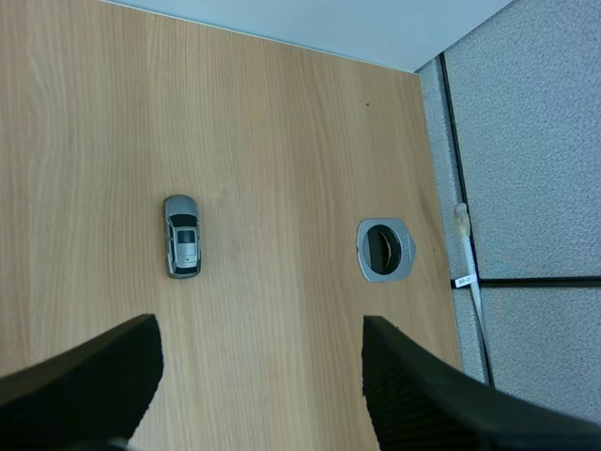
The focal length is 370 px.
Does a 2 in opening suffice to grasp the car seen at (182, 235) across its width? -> Yes
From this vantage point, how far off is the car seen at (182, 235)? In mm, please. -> 287 mm
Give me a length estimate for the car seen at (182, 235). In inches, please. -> 2.7 in
